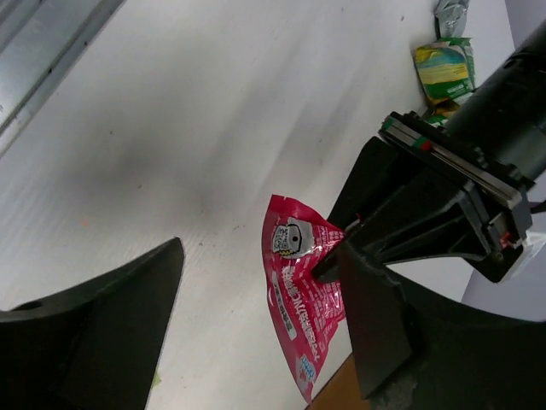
Pixel 175,102 vs pixel 509,172, which is nearer the lens?
a. pixel 175,102 b. pixel 509,172
Answer:
b. pixel 509,172
distance camera pixel 310,334
a. 165 millimetres b. 349 millimetres
Answer:
a. 165 millimetres
Which lies at the greater depth: pixel 102,202 or pixel 103,338?
a. pixel 103,338 b. pixel 102,202
Answer:
b. pixel 102,202
What's the camera depth reading for pixel 14,46?
a. 176 millimetres b. 315 millimetres c. 565 millimetres
Answer:
a. 176 millimetres
How far away from the viewer does pixel 215,128 sit?
a. 252 millimetres b. 490 millimetres
Answer:
a. 252 millimetres
Can you estimate how far pixel 102,202 is from pixel 215,128?
a. 431 millimetres b. 916 millimetres c. 203 millimetres d. 95 millimetres
Answer:
d. 95 millimetres
